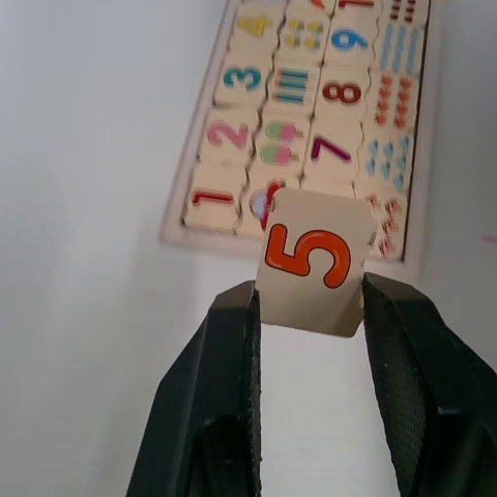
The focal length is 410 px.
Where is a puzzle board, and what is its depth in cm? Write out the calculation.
Pixel: (316, 103)
Edges: (198, 104), (430, 142)
Size in the image = sqrt((430 - 198)^2 + (142 - 104)^2) = 235 px
Actual size: about 12.8 cm
Depth = focal length * actual size / size in the image = 410 * 12.8 / 235 = 22.3 cm
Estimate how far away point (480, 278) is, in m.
0.195
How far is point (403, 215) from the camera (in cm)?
20.1
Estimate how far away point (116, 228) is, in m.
0.211
